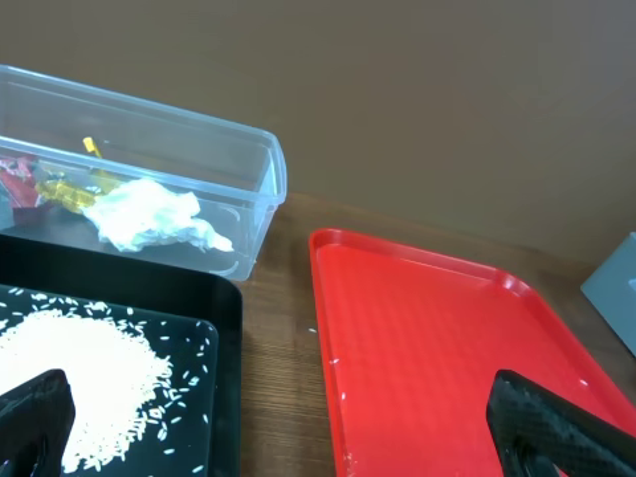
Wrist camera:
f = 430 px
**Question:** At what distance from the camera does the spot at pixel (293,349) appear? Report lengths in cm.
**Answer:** 35.2cm

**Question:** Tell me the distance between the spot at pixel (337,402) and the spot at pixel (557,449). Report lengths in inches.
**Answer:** 10.2in

